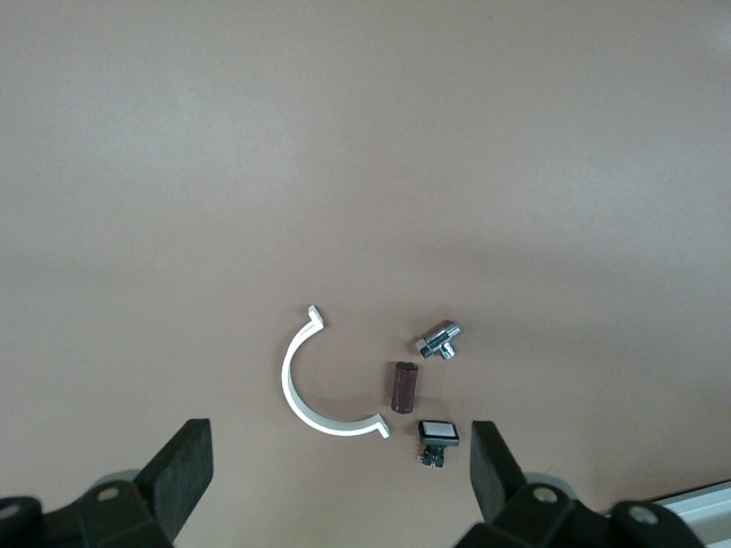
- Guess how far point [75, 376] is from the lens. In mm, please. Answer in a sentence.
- Point [75, 376] lies at roughly 573 mm from the camera.
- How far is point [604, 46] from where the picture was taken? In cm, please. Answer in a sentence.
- Along the camera's viewing axis, point [604, 46] is 51.9 cm out.
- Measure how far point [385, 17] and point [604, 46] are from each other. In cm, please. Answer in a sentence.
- Taking depth into account, point [385, 17] and point [604, 46] are 26.2 cm apart.
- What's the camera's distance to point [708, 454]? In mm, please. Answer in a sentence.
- Measured from the camera, point [708, 454] is 635 mm away.
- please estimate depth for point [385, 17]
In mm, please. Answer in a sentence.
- The range from the camera to point [385, 17] is 504 mm.
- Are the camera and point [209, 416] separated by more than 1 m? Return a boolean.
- false
